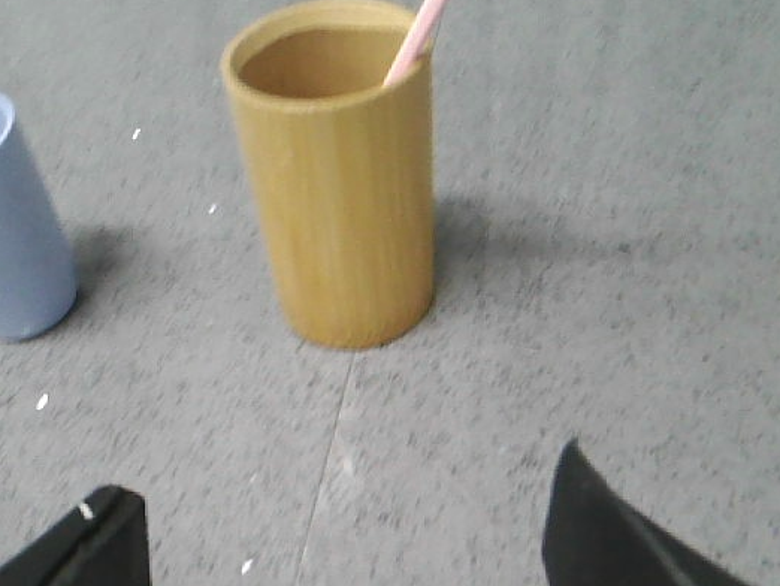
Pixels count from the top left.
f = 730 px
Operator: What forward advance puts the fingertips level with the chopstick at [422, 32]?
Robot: ~18.0 centimetres.
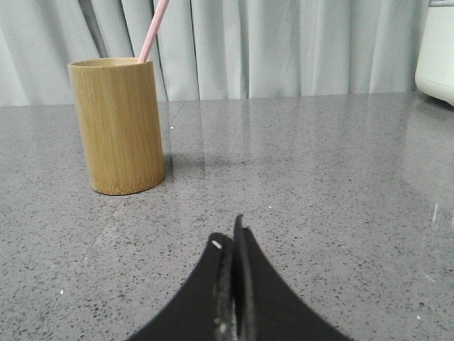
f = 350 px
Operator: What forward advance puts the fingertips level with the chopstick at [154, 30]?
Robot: ~24.8 centimetres.
